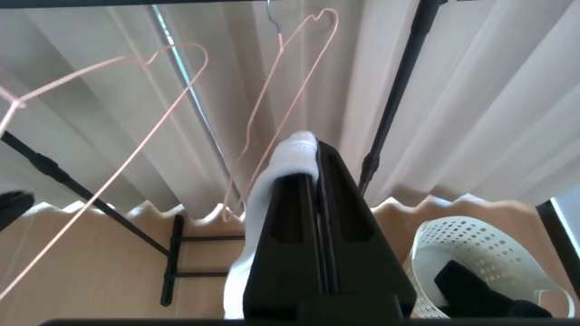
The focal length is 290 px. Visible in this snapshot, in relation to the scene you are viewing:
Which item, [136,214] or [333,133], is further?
[136,214]

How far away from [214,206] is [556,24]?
1.332 metres

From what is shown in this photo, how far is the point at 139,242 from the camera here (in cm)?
144.6

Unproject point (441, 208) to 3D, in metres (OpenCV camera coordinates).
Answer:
(0.759, 0.224, 1.450)

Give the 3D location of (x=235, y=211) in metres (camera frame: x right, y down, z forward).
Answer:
(-0.247, 0.229, 1.407)

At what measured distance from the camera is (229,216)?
4.845 feet

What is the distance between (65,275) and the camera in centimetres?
137.4

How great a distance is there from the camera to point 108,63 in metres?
0.663

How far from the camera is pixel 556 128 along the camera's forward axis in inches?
35.31

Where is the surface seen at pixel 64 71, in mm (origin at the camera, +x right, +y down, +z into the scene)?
(-522, -214, 690)

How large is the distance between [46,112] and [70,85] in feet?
0.550

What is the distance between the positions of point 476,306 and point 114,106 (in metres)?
1.335

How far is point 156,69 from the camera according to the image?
2.282 ft

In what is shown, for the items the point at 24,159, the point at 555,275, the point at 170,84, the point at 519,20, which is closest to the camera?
the point at 519,20

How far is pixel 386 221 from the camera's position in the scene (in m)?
1.430

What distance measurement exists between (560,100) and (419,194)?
628 mm

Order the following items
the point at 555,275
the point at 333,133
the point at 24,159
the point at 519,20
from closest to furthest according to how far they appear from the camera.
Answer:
the point at 519,20 < the point at 333,133 < the point at 24,159 < the point at 555,275

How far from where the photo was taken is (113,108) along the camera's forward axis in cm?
76.8

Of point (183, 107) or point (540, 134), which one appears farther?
point (540, 134)

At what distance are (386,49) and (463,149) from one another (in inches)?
21.39

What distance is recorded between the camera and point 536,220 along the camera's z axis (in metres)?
1.388

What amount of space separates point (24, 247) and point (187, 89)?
1433mm

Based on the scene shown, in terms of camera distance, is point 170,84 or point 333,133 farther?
point 333,133
